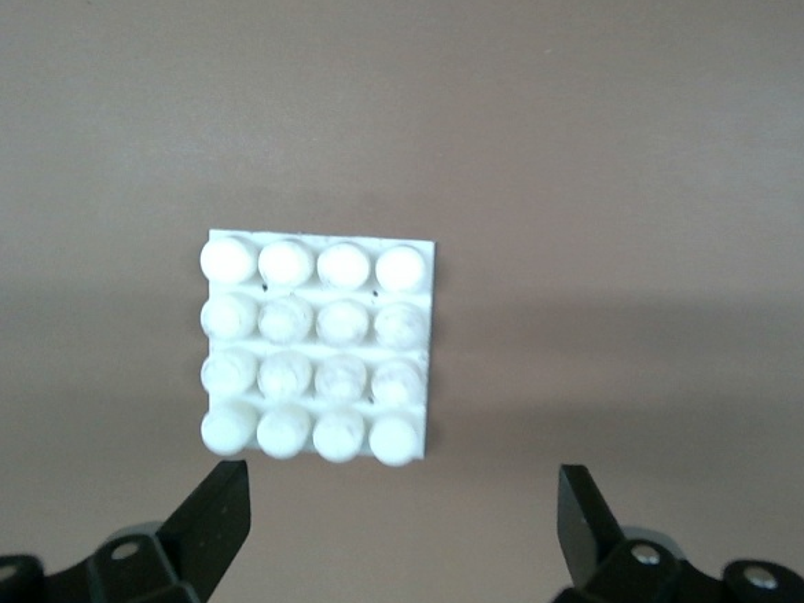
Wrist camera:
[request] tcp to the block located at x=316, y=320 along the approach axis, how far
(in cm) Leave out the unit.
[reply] 14.0
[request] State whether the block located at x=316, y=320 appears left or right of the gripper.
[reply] left
